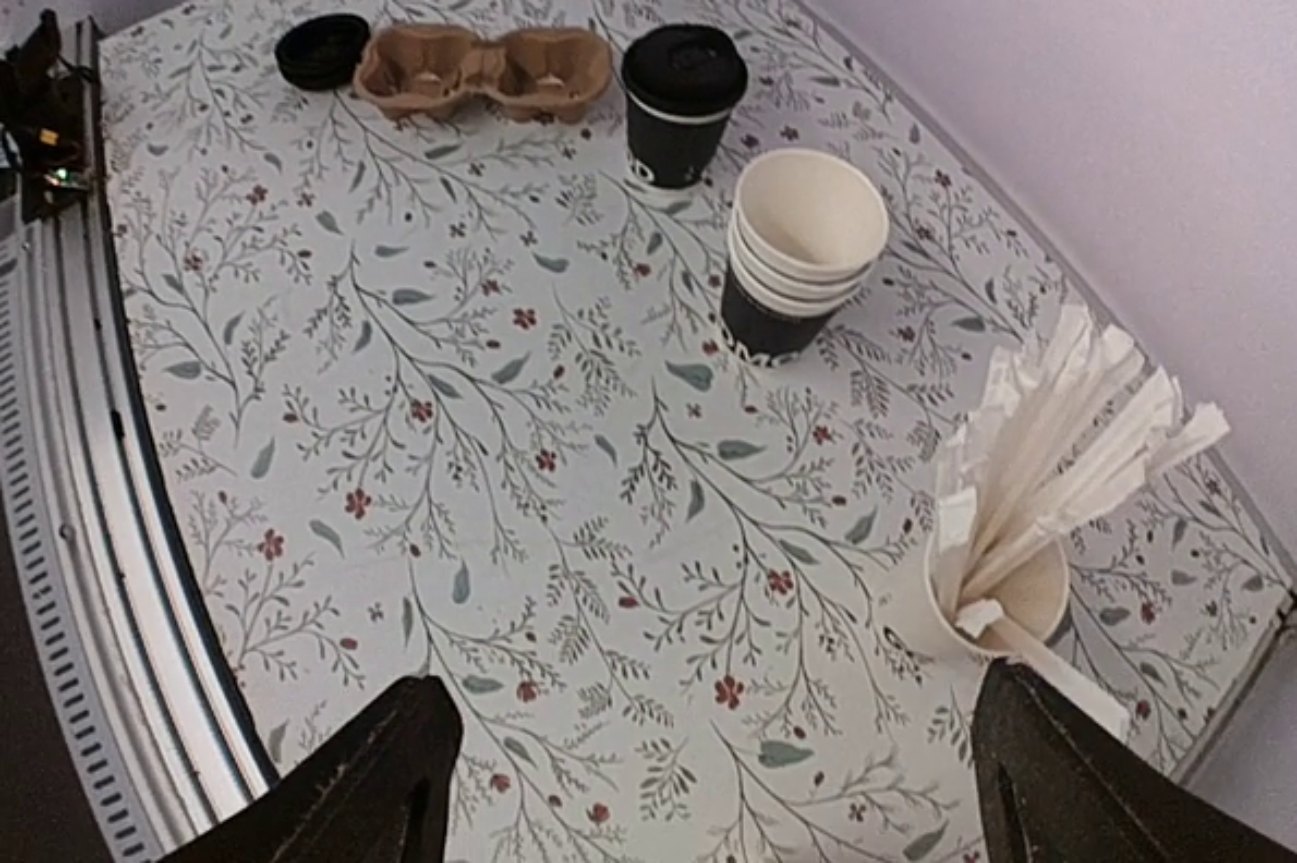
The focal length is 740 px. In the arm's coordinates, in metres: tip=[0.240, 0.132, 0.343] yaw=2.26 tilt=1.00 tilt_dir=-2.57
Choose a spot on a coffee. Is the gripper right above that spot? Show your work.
Coffee: pixel (681, 103)
Going straight down, the gripper lands at: (605, 737)
Gap right in the image ≈ 0.028 m
Gap up in the image ≈ 0.377 m
Image right, in the arm's axes = (cos(yaw), sin(yaw)) = (cos(2.26), sin(2.26)) = (-0.636, 0.772)
Image up, in the arm's axes = (-sin(yaw), cos(yaw)) = (-0.772, -0.636)
Move = gap right * image right + gap up * image up = 0.028 * (-0.636, 0.772) + 0.377 * (-0.772, -0.636) = (-0.309, -0.218) m
Target = tip + move = (0.240, 0.132) + (-0.309, -0.218) = (-0.069, -0.086) m
Length of the move = sqrt((-0.309)^2 + (-0.218)^2) = 0.378 m
Lined up (within 0.02 m)? 0.378 >= 0.02, so no
